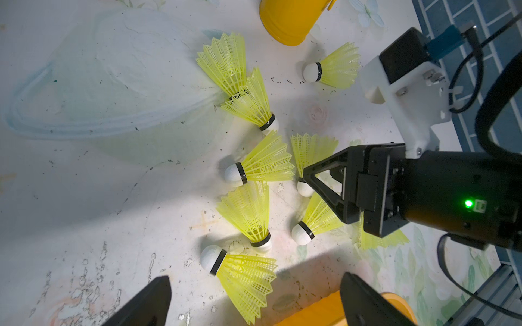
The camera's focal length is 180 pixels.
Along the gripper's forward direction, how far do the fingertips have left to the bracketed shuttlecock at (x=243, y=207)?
approx. 92 mm

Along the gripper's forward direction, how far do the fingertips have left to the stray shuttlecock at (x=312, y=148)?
approx. 165 mm

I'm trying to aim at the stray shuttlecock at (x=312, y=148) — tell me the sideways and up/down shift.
right: 75 mm; up: 6 mm

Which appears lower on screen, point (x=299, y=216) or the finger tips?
the finger tips

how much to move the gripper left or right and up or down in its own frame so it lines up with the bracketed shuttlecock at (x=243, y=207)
left: 13 mm; down: 28 mm

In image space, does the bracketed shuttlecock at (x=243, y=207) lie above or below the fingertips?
above

